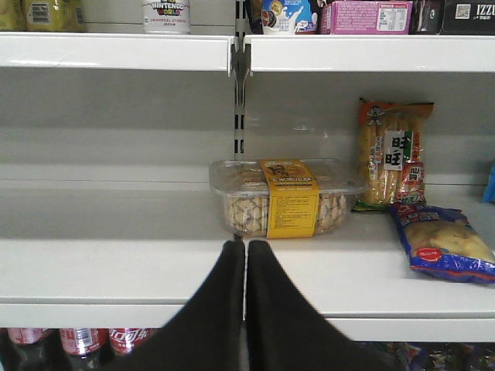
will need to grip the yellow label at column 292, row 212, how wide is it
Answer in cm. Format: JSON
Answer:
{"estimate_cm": 7.1}
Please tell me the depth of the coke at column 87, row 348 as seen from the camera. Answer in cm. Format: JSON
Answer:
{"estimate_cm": 64.3}
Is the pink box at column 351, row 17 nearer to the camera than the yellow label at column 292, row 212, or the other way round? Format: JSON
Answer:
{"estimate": "pink box"}
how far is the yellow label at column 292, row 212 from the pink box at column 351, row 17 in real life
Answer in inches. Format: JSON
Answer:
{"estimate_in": 10.9}
